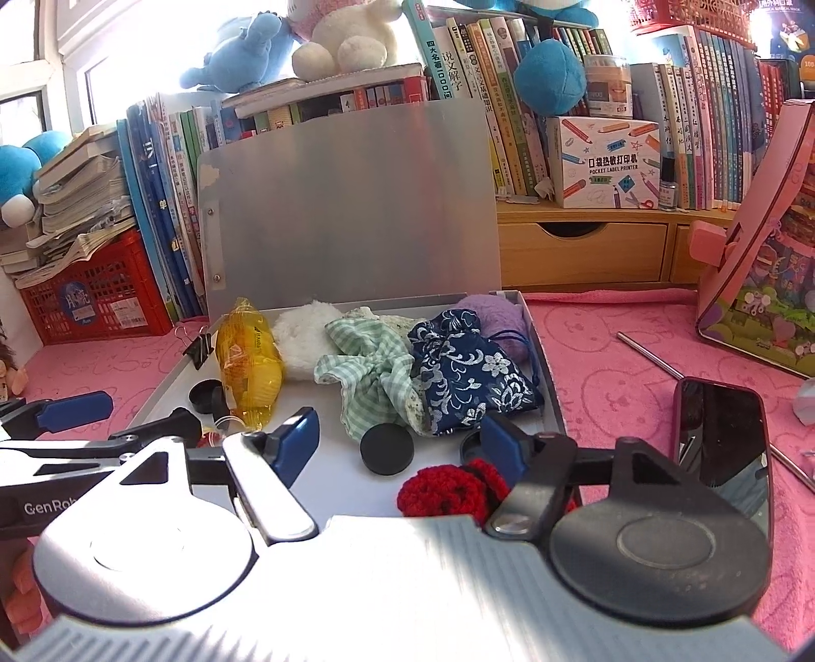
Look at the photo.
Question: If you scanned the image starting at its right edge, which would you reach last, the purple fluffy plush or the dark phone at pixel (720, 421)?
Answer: the purple fluffy plush

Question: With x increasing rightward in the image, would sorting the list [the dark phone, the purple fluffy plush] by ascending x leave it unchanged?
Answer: no

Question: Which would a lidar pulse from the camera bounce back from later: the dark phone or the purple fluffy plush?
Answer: the purple fluffy plush

